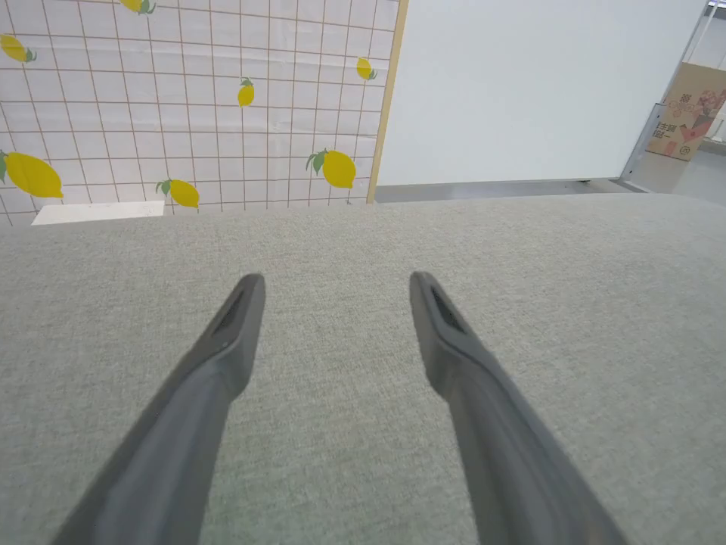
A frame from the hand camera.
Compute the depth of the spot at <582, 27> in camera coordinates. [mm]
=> ~1074 millimetres
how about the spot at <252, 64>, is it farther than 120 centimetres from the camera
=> Nope
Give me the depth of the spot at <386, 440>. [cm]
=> ~14.2 centimetres
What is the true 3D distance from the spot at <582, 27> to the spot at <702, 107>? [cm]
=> ~178.5 centimetres
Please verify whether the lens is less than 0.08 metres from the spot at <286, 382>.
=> Nope
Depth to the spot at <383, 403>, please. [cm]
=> ~15.4 centimetres
